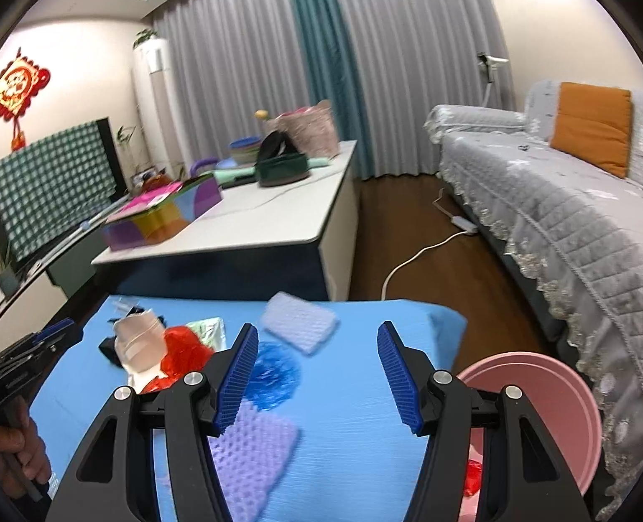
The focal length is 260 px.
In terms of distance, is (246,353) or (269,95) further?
(269,95)

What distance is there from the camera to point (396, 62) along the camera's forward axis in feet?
4.88

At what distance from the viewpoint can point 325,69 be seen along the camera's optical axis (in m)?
1.58

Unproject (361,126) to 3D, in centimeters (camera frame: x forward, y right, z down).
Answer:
(180.9, 32.0, -106.0)

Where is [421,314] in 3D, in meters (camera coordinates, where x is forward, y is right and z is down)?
(0.309, 0.129, 0.068)

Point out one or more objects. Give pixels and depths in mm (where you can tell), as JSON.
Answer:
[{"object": "white low table", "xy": [276, 218], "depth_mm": 401}, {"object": "blue crumple", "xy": [274, 377], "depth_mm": 257}, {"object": "pale bubble sheet", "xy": [299, 322], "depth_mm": 304}, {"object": "pink bin", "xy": [560, 414]}, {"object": "grey-covered sofa", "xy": [568, 201]}, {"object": "purple bubble sheet", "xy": [251, 456], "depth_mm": 170}]

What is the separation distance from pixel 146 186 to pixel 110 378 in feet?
1.54

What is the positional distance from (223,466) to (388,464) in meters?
0.14

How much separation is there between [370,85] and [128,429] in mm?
2170

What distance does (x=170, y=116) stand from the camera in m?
1.58

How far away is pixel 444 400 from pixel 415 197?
1653 millimetres

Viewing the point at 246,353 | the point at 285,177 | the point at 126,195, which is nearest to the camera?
the point at 246,353

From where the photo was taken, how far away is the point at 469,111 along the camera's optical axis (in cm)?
119.6

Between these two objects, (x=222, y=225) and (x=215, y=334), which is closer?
(x=215, y=334)

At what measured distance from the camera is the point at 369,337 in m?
0.29

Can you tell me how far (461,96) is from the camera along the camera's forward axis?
1527 mm

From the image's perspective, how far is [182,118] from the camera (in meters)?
1.71

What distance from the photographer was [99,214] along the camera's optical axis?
3.791ft
